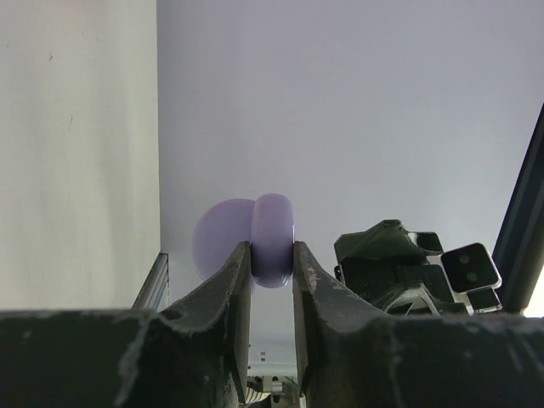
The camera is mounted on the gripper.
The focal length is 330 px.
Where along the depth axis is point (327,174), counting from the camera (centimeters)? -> That's 81.2 cm.
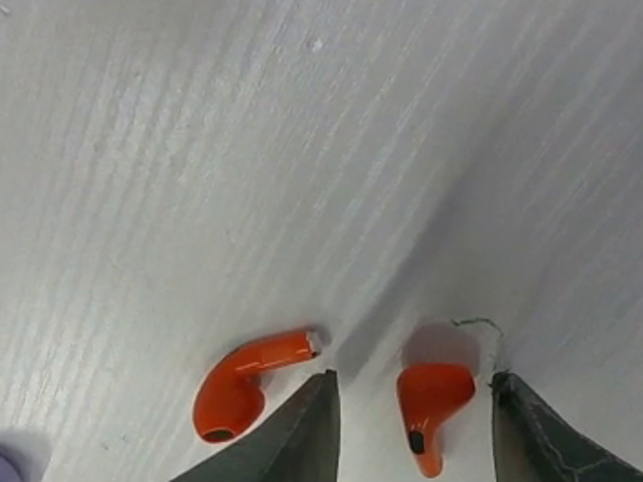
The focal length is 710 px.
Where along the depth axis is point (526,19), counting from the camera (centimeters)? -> That's 11.5 cm.
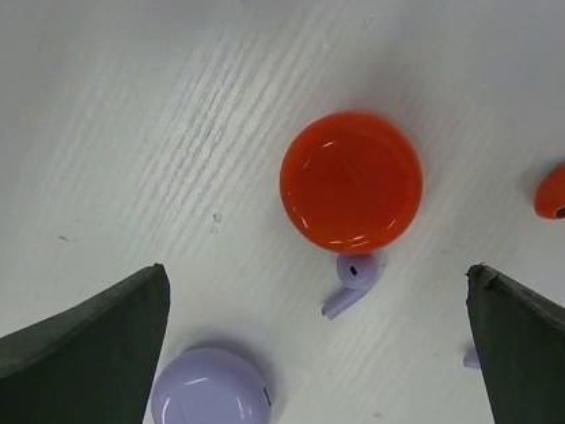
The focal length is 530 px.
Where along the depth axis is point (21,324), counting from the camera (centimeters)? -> That's 23.9 cm.
